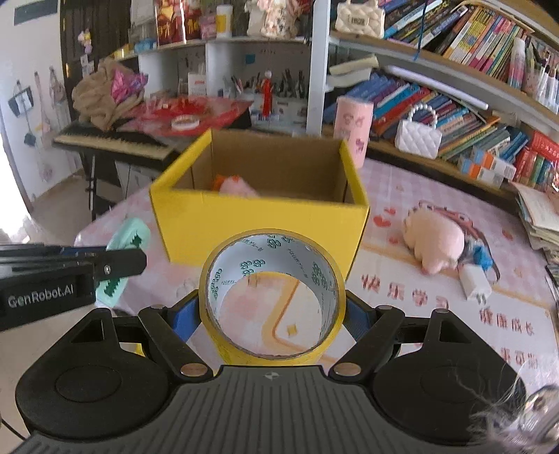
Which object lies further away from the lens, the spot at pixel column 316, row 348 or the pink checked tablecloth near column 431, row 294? pink checked tablecloth near column 431, row 294
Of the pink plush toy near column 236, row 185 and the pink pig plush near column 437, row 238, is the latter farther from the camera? no
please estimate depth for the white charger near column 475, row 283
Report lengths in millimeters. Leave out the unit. 290
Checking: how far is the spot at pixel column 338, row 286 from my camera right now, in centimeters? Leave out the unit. 12.1
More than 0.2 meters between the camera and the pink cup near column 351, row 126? yes
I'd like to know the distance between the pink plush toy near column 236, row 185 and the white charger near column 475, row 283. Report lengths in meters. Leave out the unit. 0.406
